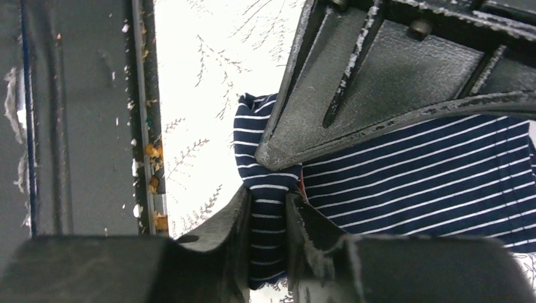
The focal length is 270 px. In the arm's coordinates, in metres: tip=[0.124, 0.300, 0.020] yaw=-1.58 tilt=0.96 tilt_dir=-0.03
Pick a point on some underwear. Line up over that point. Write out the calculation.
Underwear: at (269, 214)
Going straight down, the gripper lands at: (269, 188)
Gap right in the picture ≈ 0.000 m
Gap up in the picture ≈ -0.011 m
Picture right, in the arm's axes = (cos(yaw), sin(yaw)) = (cos(-1.58), sin(-1.58)) = (-0.009, -1.000)
Picture up, in the arm's axes = (-sin(yaw), cos(yaw)) = (1.000, -0.009)
Move = gap right × picture right + gap up × picture up = 0.000 × (-0.009, -1.000) + (-0.011) × (1.000, -0.009) = (-0.011, 0.000) m
Goal = tip + move = (0.124, 0.300) + (-0.011, 0.000) = (0.113, 0.300) m
Distance to move = √((-0.011)² + 0.000²) = 0.011 m
Lined up to begin with (within 0.02 m)? 0.011 < 0.02, so yes
